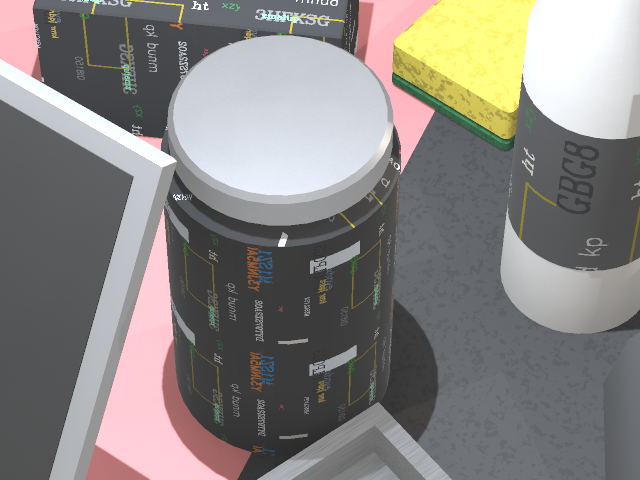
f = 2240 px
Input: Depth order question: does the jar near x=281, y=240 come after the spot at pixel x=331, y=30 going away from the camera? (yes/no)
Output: No
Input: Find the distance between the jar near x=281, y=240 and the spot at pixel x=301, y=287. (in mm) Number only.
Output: 25
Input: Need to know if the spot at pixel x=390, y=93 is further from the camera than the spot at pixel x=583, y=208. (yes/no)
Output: Yes
